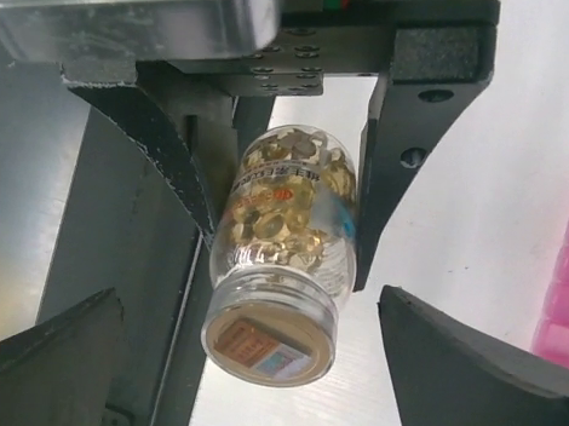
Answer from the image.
Sideways, where's the bottle compared to the fingertips? Tell me briefly. -> My estimate is 1.1 centimeters right.
Compute the distance along the gripper's forward axis from the finger tips to the bottle. Tell me briefly. -> 1.3 centimeters along the approach axis.
